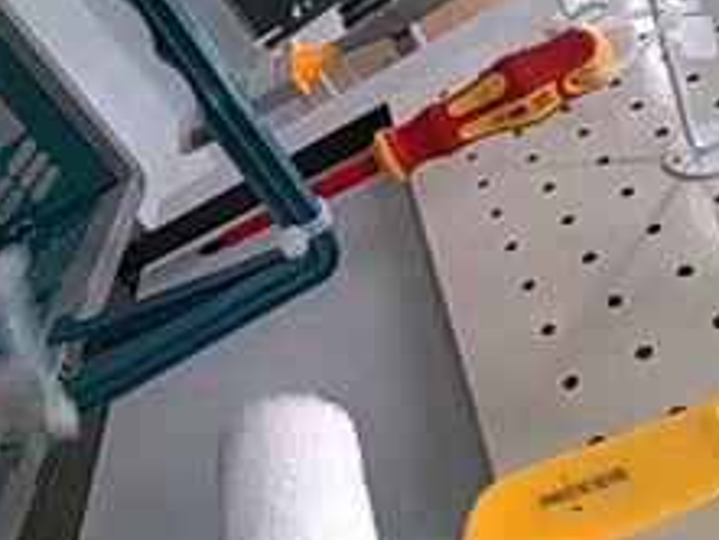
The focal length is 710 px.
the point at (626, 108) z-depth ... 38 cm
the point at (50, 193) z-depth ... 35 cm
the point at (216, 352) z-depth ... 47 cm
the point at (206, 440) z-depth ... 42 cm
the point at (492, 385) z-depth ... 30 cm
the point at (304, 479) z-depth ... 18 cm
